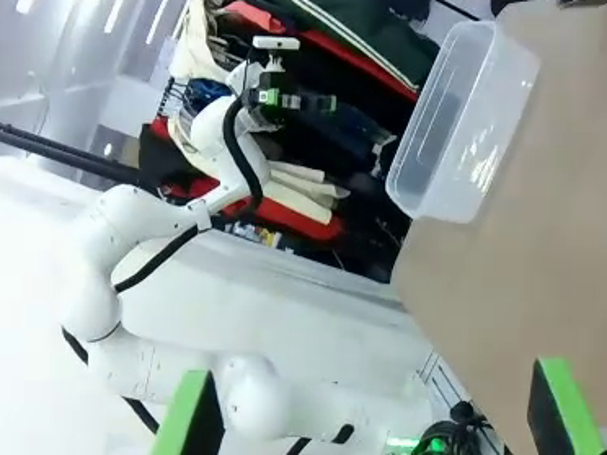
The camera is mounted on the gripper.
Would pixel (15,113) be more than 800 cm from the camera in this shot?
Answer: No
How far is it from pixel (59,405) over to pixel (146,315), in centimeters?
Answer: About 54.6 cm apart.
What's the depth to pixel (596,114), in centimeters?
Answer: Somewhere near 67.1 cm.
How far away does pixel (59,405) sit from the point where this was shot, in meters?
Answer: Around 2.098 m.
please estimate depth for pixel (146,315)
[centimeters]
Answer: Its depth is about 205.0 cm.
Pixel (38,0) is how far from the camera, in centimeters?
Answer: The depth is 317.7 cm.
